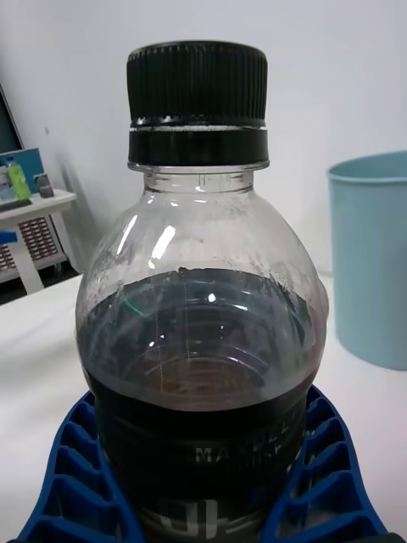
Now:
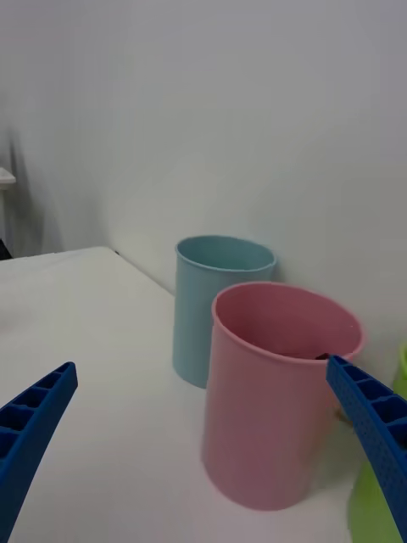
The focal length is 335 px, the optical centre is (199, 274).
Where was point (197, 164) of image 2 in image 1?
[303, 75]
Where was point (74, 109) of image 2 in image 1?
[120, 92]
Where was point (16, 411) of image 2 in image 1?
on the gripper
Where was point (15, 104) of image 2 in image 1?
[58, 120]
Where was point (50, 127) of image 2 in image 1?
[97, 126]
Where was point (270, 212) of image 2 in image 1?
out of view
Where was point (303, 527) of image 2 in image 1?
out of view
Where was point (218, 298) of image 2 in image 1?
out of view
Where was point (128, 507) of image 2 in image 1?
out of view
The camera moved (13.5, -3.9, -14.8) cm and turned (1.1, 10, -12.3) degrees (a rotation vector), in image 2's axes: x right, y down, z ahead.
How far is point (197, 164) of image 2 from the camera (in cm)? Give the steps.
Same point in image 1: (303, 75)
Lens distortion: small
Corrected for the turn = (303, 75) rotated by (-1.1, -10, 12.3) degrees = (278, 112)
Parallax in x = 278 - 197 = 81 px
Pixels from centre = 278 - 199 = 79 px
Depth = (focal length * move right - pixels from centre * move ahead) / parallax = (335 * 13.5 - 79 * (-14.8)) / 81 = (4522.5 - (-1169.2)) / 81 = 5691.7 / 81 = 70.3 cm
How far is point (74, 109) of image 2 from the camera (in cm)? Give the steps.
Same point in image 1: (120, 92)
Lens distortion: small
Corrected for the turn = (120, 92) rotated by (-1.1, -10, 12.3) degrees = (99, 72)
Parallax in y = 72 - 109 = -37 px
Pixels from centre = 72 - 274 = -202 px
Depth = (focal length * move down - pixels from centre * move ahead) / parallax = (335 * (-3.9) - (-202) * (-14.8)) / (-37) = (-1306.5 - 2989.6) / (-37) = -4296.1 / (-37) = 116.1 cm
